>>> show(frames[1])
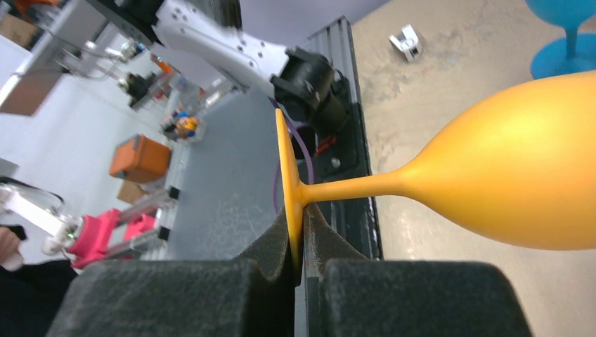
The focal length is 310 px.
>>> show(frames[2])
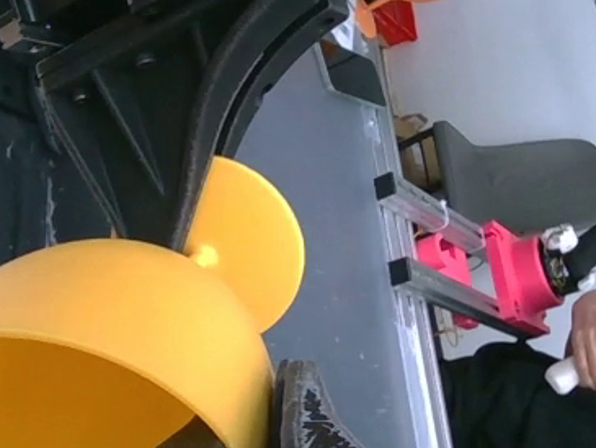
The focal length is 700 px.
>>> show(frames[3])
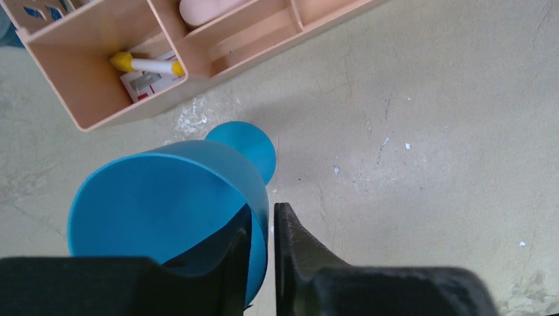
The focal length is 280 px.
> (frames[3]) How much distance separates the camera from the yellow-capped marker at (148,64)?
Approximately 0.208 m.
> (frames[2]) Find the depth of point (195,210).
Approximately 0.249 m.
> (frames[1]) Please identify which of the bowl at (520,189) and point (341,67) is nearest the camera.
The bowl at (520,189).
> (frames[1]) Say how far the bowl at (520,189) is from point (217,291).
Approximately 0.119 m.
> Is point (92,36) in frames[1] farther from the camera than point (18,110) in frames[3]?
Yep.
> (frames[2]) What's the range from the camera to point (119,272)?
Approximately 0.130 m.
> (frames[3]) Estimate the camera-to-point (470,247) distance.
Approximately 0.295 m.
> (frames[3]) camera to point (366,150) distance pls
Approximately 0.273 m.
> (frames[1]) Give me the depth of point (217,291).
Approximately 0.032 m.
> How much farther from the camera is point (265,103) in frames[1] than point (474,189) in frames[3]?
0.430 m.
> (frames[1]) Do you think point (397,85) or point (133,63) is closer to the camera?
Point (397,85).
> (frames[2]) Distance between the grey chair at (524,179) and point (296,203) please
Approximately 1.938 m.
